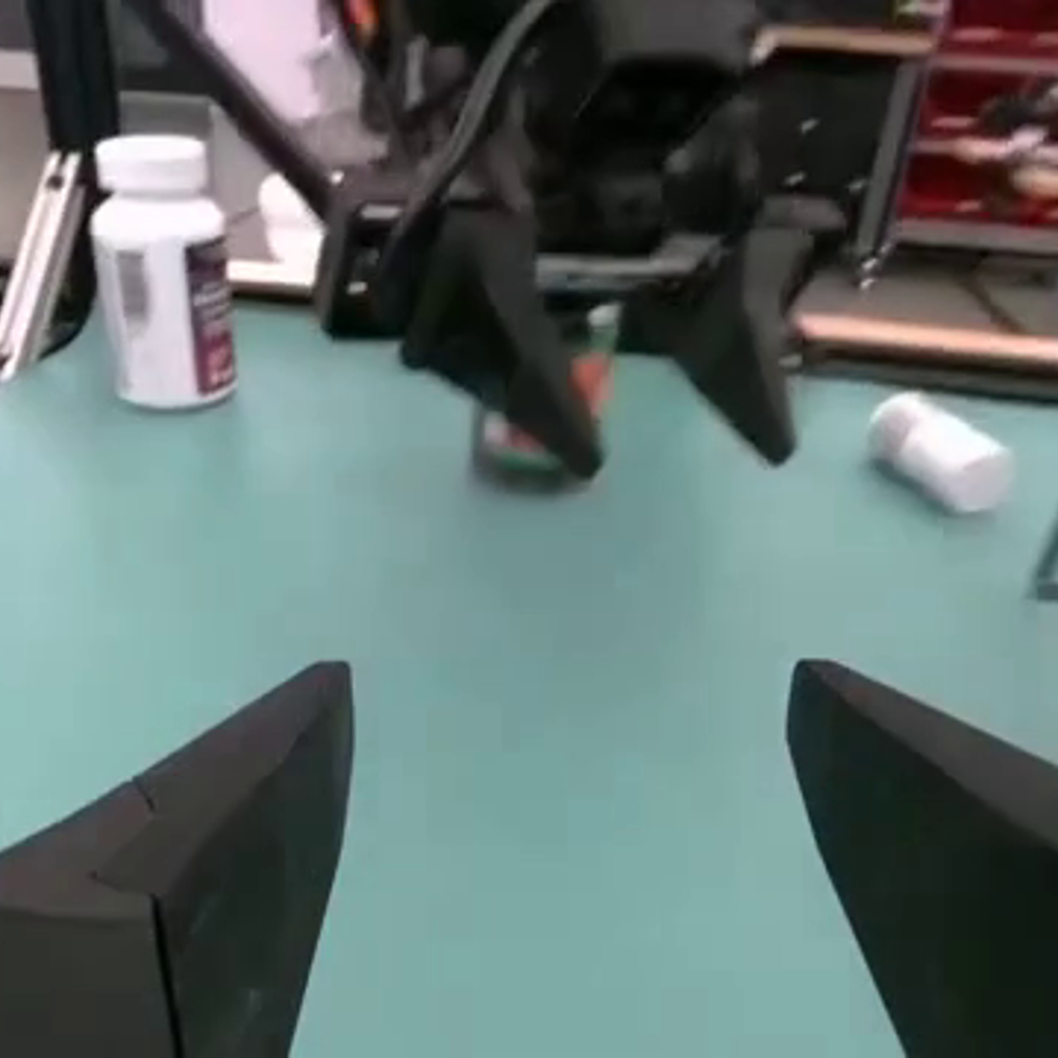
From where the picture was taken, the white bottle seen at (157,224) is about 0.459 m away.
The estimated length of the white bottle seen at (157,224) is 0.131 m.
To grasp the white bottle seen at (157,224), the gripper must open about 0.061 m.
